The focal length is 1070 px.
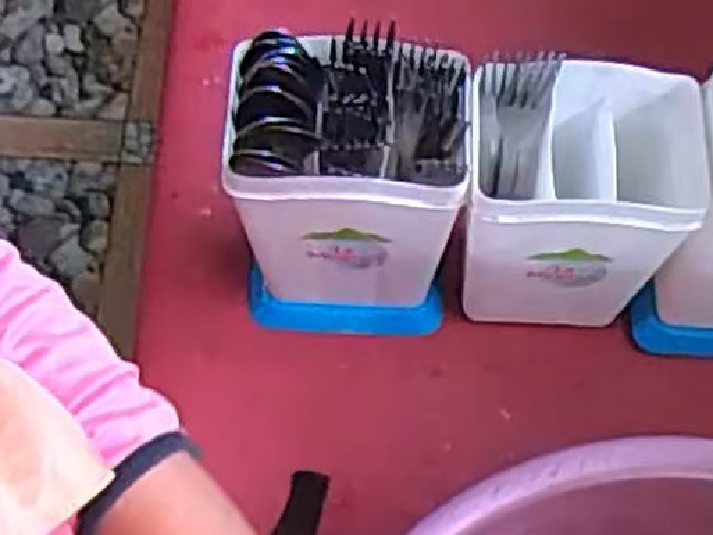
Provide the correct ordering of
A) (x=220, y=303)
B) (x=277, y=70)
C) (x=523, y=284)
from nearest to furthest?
(x=277, y=70), (x=523, y=284), (x=220, y=303)

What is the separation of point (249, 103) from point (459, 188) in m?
0.11

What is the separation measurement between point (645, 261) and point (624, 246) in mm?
23

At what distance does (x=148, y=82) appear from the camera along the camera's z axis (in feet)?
5.21

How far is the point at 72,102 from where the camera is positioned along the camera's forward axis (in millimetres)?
1578

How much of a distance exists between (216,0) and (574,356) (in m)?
0.36

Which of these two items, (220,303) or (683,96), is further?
(220,303)

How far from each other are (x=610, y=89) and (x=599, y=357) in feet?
0.58

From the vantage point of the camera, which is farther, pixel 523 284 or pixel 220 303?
pixel 220 303

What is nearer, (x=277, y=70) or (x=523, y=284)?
(x=277, y=70)

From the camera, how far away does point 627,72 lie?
0.57 m

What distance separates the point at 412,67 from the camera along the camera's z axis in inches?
21.69

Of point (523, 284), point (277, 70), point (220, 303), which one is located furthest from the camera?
point (220, 303)

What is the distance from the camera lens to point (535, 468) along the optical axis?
50.3 centimetres

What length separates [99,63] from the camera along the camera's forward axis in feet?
5.27

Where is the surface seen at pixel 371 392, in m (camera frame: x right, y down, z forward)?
(0.010, 0.079, 0.667)

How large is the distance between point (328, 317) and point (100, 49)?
3.527 ft

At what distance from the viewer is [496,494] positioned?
0.50m

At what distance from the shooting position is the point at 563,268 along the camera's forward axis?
0.59 meters

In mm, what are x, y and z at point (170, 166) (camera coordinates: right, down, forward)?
(-122, -66, 727)

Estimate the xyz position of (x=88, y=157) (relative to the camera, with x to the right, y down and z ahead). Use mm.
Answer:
(-366, -149, 1518)

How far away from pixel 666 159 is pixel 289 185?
0.758ft

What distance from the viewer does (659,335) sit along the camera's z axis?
654 millimetres
